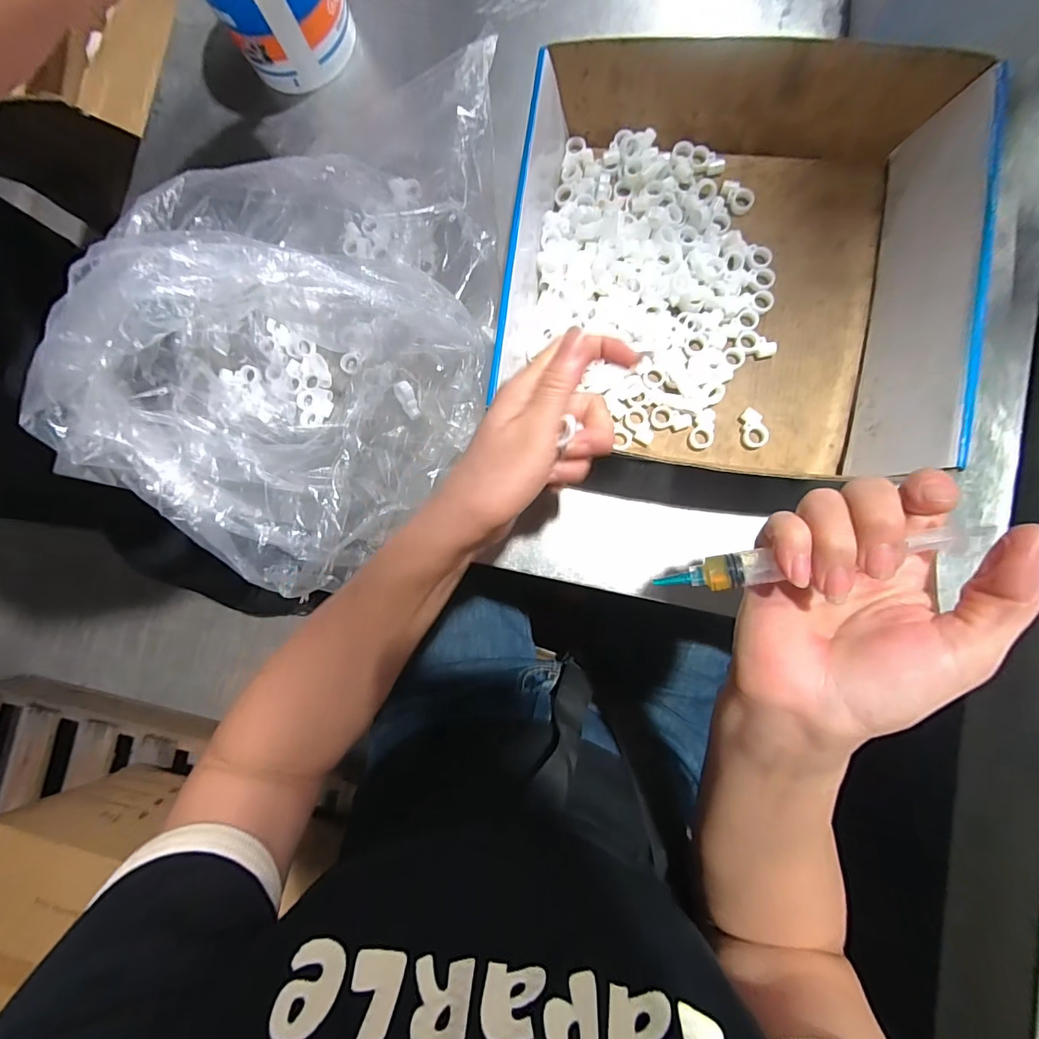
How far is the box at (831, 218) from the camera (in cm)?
34.1
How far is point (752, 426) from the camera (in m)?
0.353
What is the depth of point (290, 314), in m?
0.300
